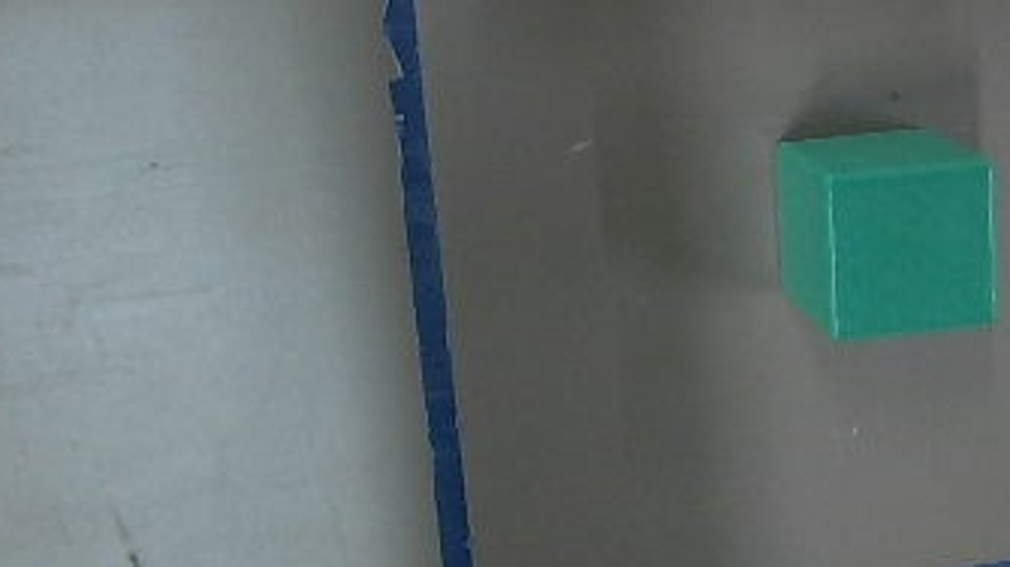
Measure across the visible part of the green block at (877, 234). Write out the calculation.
Real size ≈ 6.2 cm
Edges: (783, 240), (993, 228)
Size in pixels = √((993 - 783)² + (240 - 228)²) = 210 px
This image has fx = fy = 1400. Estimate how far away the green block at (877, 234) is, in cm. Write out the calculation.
Distance = focal length × real size / size in pixels = 1400 × 6.2 / 210 = 41.3 cm
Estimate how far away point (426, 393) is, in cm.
45.1
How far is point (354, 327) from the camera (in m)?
0.445
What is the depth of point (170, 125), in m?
0.428
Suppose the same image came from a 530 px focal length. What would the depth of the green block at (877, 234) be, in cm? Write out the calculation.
Distance = focal length × real size / size in pixels = 530 × 6.2 / 210 = 15.6 cm
